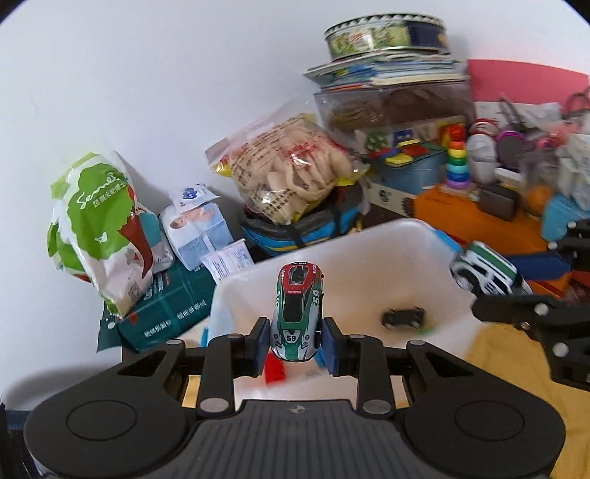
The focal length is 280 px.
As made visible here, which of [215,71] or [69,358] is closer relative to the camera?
[215,71]

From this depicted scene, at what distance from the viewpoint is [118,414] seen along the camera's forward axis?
0.160ft

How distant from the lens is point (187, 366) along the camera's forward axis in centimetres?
8.8

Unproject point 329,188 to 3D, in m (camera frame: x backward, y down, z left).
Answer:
(-0.505, -0.139, -0.065)

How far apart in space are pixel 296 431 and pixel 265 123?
2.057 ft

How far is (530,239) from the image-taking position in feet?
0.955

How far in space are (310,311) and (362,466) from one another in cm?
9.6

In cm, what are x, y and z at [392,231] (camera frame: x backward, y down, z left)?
(-32.8, -3.8, -12.2)

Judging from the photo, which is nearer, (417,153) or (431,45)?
(431,45)

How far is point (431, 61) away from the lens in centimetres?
34.2

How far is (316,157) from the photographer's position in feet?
1.552

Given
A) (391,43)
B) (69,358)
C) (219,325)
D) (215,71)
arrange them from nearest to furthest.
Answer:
(219,325), (391,43), (215,71), (69,358)

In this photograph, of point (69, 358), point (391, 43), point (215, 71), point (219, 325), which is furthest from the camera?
point (69, 358)

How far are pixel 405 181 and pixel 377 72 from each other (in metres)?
0.267

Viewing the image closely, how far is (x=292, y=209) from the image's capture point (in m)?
0.483

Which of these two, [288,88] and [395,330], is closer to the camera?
[395,330]

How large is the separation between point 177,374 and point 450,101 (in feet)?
2.216

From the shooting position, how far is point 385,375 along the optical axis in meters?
0.073

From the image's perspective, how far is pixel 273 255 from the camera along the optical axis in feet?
1.756

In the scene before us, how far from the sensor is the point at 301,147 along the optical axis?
475mm

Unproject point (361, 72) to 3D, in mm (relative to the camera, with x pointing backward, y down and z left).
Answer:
(-385, -329, -115)

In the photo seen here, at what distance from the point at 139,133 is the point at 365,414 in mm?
601

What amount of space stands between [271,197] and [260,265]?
183mm
